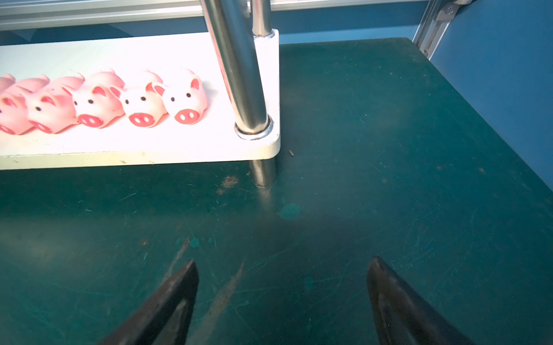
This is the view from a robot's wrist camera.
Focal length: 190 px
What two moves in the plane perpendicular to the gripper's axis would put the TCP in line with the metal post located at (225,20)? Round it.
Go 2 centimeters left and 10 centimeters up.
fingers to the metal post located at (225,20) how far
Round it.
It's 12 centimeters.
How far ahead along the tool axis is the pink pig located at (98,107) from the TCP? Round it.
The pink pig located at (98,107): 9 centimeters.
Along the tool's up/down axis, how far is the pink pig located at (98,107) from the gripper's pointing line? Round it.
Nudge it 6 centimeters up.
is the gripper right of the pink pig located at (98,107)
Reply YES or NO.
YES
